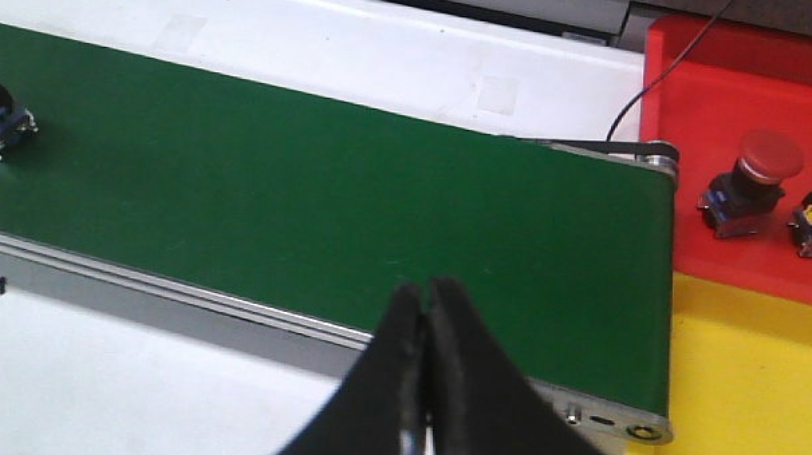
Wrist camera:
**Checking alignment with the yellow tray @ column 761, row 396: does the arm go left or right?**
right

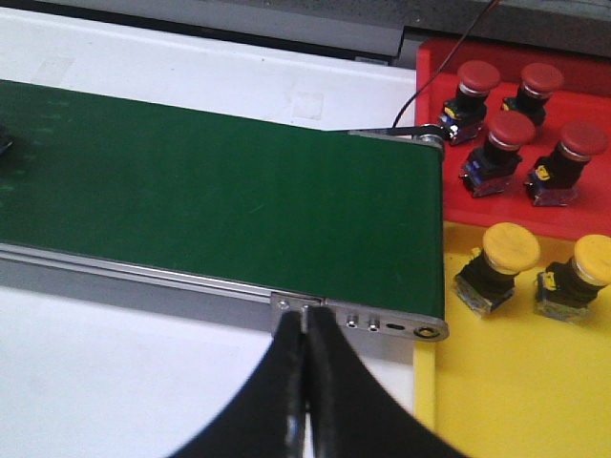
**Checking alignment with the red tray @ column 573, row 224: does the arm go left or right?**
right

